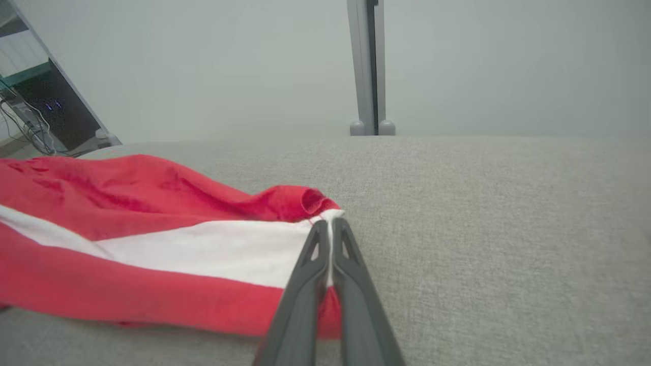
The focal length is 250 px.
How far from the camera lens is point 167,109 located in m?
0.803

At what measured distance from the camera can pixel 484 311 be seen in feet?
0.427

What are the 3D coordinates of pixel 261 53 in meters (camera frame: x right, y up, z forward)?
(-0.151, 0.358, 0.597)

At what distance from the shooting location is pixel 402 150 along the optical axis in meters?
0.277

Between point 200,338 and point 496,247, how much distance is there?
19.1 centimetres

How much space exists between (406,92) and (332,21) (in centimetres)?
21.5

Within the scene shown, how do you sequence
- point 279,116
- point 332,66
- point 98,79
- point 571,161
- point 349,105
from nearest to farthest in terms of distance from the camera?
point 571,161, point 332,66, point 349,105, point 279,116, point 98,79

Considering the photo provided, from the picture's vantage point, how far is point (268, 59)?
604 mm

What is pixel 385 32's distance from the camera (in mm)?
497

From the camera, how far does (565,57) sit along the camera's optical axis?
43.0 centimetres

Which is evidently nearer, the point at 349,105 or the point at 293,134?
the point at 349,105

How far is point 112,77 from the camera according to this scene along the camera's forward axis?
772 mm

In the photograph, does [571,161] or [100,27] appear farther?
[100,27]

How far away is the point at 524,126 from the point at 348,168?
50.6 cm

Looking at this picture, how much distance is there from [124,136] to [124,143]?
0.032 m

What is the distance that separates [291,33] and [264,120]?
24.6 cm

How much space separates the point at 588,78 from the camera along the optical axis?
437 millimetres

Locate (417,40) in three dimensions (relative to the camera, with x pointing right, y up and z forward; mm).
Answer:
(184, 320, 489)

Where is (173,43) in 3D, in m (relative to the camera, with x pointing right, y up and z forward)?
(-0.392, 0.415, 0.641)

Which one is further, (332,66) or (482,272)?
(332,66)

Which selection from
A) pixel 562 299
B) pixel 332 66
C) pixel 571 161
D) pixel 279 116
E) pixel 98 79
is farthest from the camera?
pixel 98 79

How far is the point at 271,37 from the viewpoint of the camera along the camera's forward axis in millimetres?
566

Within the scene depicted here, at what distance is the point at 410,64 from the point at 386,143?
1.091 feet
